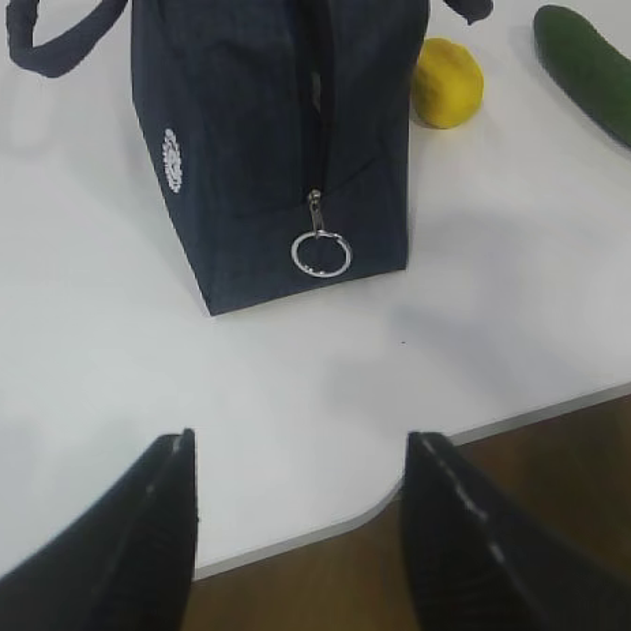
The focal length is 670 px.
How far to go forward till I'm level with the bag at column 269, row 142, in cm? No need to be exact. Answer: Estimated 19 cm.
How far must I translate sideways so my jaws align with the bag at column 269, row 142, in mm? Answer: My estimate is 14 mm left.
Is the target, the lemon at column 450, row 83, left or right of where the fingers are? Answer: Going by the photo, right.
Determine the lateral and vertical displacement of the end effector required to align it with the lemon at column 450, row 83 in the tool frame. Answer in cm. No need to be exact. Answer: Shift 9 cm right and 6 cm up.
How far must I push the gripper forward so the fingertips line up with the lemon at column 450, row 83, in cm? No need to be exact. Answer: Looks like 34 cm.
